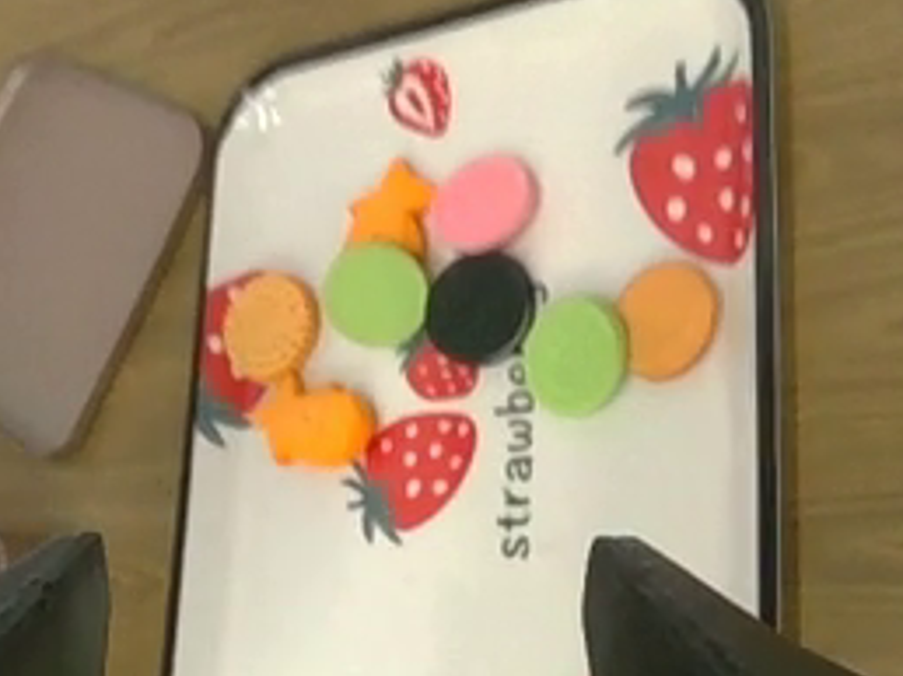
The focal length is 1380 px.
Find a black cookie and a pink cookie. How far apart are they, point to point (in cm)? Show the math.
Black cookie: pixel (484, 292), depth ≈ 53.7 cm
Pink cookie: pixel (484, 204), depth ≈ 54.6 cm
Offset across the image ≈ 3.5 cm
Depth offset = 54.6 - 53.7 = 0.9 cm
Total distance = √(offset across the image² + depth offset²) = √(3.5² + 0.9²) = 3.6 cm
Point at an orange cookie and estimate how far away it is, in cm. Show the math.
Location: (670, 302)
Edge pixels: (661, 262), (682, 369)
Size in the image = √((682 - 661)² + (369 - 262)²) = 109 px
Actual size ≈ 4.0 cm
Distance = focal length × actual size / size in the image = 1380 × 4.0 / 109 = 50.6 cm
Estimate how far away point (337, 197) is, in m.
0.60
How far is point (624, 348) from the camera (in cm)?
49.7
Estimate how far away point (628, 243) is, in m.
0.52
